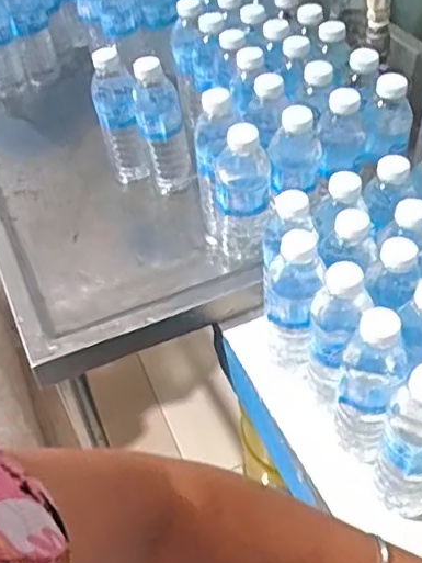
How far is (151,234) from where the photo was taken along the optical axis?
0.860 meters

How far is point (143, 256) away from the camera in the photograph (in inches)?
32.72

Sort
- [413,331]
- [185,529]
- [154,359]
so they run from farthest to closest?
1. [154,359]
2. [413,331]
3. [185,529]

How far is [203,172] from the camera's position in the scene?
0.778 metres

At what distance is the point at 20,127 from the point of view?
1155mm

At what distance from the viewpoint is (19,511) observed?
26.6cm

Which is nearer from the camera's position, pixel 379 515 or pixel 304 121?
pixel 379 515

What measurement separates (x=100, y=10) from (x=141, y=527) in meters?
0.907

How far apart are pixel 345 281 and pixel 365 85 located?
31.7 cm

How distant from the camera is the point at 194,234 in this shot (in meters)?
0.832

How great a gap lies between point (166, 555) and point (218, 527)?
3.5cm

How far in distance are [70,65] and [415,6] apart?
582mm

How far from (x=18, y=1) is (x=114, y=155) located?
390 millimetres

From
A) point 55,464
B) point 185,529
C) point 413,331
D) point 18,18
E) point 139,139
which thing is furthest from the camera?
point 18,18

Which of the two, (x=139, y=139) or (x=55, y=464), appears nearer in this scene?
(x=55, y=464)

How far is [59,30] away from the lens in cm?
115.8

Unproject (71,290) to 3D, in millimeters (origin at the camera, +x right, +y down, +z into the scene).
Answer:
(-167, 11, 801)

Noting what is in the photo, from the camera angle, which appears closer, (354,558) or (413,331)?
(354,558)

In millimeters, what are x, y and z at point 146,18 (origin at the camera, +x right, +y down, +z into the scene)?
(-101, -410, 1063)

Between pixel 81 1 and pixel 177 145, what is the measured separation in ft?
1.423

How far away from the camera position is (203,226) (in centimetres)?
83.6

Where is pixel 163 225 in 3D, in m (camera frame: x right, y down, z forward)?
(-0.061, -0.072, 0.865)

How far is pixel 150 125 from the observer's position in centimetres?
82.2
